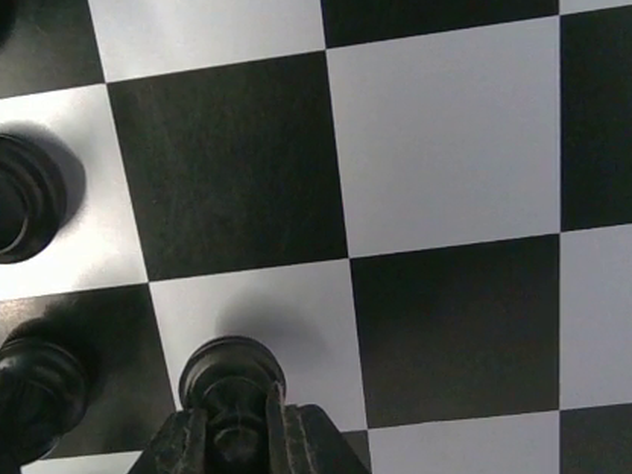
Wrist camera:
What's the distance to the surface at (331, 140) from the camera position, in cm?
10

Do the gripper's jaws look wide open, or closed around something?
Closed around something

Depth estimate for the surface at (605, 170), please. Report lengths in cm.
10

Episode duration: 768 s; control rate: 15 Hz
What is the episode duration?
768 s

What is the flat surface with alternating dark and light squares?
A chessboard

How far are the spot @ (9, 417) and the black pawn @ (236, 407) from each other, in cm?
3

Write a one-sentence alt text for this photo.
A gripper holds a black chess piece over a black and white chessboard, with other dark pieces to the left.

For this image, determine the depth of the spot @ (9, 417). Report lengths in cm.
9

